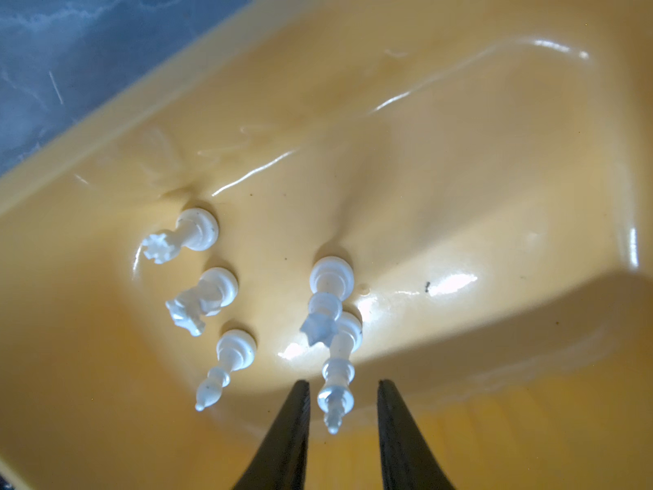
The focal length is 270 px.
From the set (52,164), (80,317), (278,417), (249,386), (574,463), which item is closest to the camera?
(52,164)

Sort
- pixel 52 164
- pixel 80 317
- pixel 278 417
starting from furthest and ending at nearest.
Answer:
1. pixel 80 317
2. pixel 278 417
3. pixel 52 164

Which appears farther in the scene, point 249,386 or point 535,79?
point 249,386

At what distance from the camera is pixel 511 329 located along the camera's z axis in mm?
124

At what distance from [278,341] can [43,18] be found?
6.29 inches

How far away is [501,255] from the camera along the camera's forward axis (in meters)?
0.11

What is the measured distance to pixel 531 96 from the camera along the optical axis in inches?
3.64

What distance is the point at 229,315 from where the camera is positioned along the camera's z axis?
14.4cm

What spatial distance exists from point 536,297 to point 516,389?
4.3 cm

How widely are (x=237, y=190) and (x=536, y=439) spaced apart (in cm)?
15.9

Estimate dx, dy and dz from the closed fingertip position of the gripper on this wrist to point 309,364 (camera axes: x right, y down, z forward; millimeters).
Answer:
(-14, 11, 52)

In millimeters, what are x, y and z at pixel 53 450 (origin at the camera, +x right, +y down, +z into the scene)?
(-98, 70, 108)

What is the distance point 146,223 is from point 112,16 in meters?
0.08

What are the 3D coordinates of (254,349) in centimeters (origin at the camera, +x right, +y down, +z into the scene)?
(-3.6, 4.9, 14.4)

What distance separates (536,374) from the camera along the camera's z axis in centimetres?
12.5

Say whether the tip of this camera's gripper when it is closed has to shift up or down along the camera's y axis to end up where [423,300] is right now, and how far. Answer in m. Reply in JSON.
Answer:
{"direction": "up", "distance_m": 0.024}

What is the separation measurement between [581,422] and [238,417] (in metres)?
0.17

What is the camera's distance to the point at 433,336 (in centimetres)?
13.1

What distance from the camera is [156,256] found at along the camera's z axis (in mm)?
106

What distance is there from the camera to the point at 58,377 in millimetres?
114

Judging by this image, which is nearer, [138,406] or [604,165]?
[604,165]

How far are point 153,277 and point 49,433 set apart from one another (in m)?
0.06

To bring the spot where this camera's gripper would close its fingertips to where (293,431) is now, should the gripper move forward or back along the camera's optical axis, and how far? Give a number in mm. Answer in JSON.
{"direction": "back", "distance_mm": 23}

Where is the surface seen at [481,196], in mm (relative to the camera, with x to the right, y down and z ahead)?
(63, -19, 107)

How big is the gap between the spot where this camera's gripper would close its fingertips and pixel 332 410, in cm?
0.5

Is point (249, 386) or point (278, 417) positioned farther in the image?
point (249, 386)

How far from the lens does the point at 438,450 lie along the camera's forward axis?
125 millimetres
